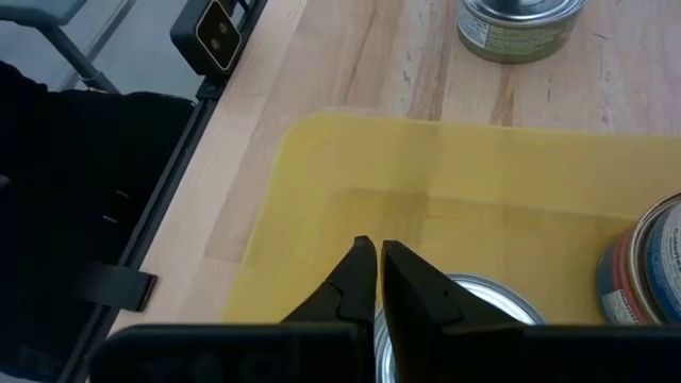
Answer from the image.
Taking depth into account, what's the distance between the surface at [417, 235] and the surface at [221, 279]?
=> Roughly 0.128 m
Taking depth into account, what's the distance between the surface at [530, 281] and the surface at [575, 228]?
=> Roughly 0.041 m
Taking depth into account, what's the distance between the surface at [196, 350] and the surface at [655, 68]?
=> Roughly 0.309 m
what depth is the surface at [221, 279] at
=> Roughly 0.222 m
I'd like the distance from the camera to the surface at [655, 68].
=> Roughly 0.225 m
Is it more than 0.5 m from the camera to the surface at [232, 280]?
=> No
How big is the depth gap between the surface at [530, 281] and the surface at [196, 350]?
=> Roughly 0.151 m
